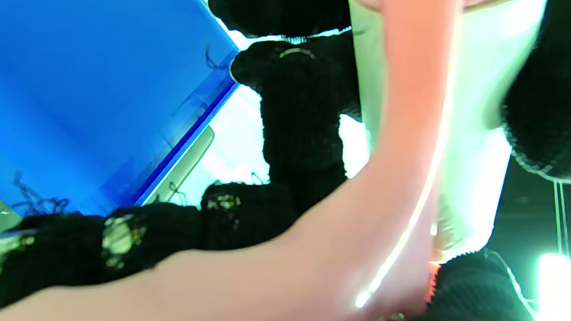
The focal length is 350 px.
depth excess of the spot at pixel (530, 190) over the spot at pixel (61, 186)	232cm
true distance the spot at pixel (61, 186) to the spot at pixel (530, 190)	296cm
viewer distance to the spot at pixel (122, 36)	23cm
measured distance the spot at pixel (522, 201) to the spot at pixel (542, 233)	25cm
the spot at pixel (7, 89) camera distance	18cm
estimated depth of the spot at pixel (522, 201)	252cm
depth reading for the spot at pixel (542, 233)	235cm
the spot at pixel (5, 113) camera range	18cm
